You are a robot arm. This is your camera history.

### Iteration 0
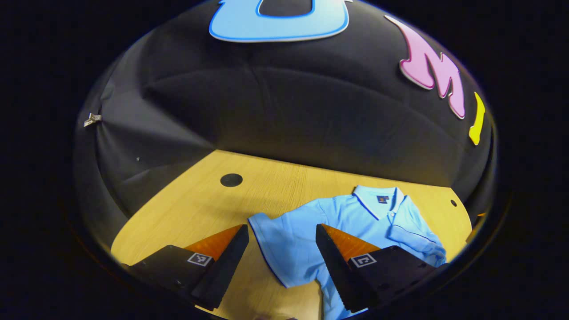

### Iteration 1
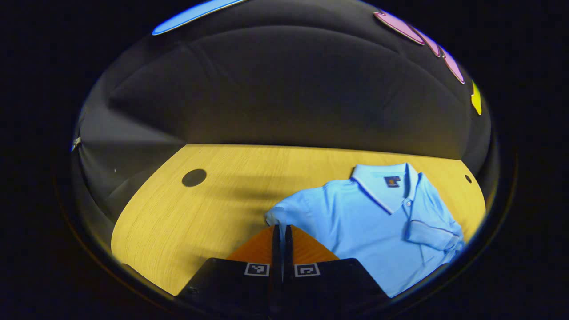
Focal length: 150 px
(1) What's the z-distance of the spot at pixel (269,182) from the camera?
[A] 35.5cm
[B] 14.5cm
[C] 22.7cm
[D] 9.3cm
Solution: [C] 22.7cm
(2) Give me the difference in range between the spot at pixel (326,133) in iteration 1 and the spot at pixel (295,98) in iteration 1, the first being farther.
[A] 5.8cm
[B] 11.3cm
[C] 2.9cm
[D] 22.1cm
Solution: [A] 5.8cm
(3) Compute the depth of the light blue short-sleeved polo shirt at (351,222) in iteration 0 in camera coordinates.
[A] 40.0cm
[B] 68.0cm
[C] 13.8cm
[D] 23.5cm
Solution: [D] 23.5cm
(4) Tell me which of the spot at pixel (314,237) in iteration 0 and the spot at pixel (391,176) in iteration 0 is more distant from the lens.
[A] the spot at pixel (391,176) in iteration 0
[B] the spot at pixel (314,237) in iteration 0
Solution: [A] the spot at pixel (391,176) in iteration 0
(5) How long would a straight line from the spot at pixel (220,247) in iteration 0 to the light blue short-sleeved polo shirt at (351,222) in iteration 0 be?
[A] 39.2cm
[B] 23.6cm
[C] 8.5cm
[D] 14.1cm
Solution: [B] 23.6cm
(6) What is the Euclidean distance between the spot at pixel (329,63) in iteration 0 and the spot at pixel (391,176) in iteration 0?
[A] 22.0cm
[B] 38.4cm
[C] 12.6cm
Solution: [B] 38.4cm
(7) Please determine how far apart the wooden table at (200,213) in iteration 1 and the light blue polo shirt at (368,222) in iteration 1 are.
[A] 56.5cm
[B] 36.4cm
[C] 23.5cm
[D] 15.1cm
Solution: [C] 23.5cm
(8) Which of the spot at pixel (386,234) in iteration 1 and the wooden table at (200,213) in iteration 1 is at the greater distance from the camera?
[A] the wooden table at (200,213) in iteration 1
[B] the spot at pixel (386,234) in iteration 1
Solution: [A] the wooden table at (200,213) in iteration 1
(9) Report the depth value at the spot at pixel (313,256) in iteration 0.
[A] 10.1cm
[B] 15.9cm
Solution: [B] 15.9cm
